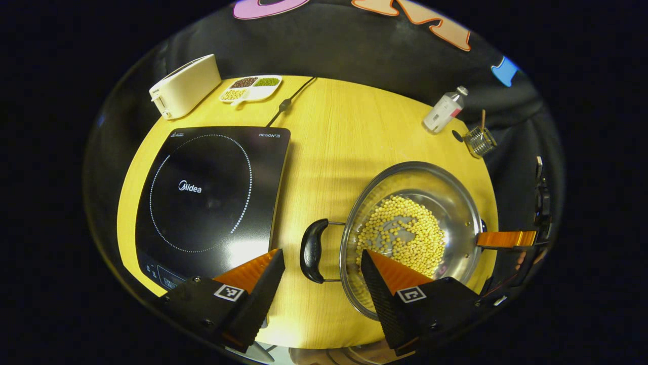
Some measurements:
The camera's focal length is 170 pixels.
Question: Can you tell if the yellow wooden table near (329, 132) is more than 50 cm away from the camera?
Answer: no

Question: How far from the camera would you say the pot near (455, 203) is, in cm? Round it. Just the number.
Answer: 22

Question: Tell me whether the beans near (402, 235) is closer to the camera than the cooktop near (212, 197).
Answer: no

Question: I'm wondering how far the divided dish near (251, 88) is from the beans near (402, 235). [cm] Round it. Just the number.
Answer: 49

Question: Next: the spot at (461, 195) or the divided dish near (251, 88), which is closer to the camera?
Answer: spot at (461, 195)

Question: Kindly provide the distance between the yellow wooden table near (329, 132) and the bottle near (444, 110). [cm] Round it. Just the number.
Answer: 28

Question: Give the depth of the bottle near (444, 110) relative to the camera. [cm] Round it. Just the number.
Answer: 26

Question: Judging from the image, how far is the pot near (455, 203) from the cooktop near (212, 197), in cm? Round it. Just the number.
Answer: 39

